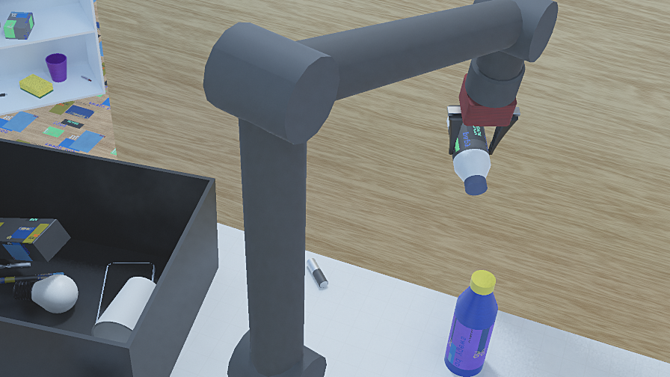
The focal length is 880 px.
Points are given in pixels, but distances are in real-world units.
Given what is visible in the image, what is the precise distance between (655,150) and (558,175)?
0.528 ft

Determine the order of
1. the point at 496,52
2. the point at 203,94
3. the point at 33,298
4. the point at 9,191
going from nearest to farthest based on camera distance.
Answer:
the point at 496,52
the point at 33,298
the point at 9,191
the point at 203,94

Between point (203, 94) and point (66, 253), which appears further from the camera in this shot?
point (203, 94)

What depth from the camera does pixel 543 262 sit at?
1572 mm

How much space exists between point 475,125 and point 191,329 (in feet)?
1.544

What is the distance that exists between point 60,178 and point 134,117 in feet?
1.650

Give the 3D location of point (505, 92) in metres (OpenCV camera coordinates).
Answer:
(0.207, -0.117, 1.071)

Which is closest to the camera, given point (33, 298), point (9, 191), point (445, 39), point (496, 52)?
point (445, 39)

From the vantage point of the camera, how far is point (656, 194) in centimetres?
140.4

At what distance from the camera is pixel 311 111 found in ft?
2.242

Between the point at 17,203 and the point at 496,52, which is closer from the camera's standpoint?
the point at 496,52

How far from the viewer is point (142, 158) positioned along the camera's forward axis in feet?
5.869

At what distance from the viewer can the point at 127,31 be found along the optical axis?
1596 mm

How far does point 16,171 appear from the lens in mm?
1248

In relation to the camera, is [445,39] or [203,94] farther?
[203,94]

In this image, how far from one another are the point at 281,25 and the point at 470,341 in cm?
63.9

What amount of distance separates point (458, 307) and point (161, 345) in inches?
14.64

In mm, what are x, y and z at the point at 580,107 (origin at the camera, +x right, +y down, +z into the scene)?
(380, -125, 1358)

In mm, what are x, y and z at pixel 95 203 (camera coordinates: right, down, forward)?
(-343, 22, 1255)

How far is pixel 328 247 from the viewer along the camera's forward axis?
175.0cm

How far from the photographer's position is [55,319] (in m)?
1.195

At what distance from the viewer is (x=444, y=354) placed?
1193mm

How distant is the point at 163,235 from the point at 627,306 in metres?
0.835
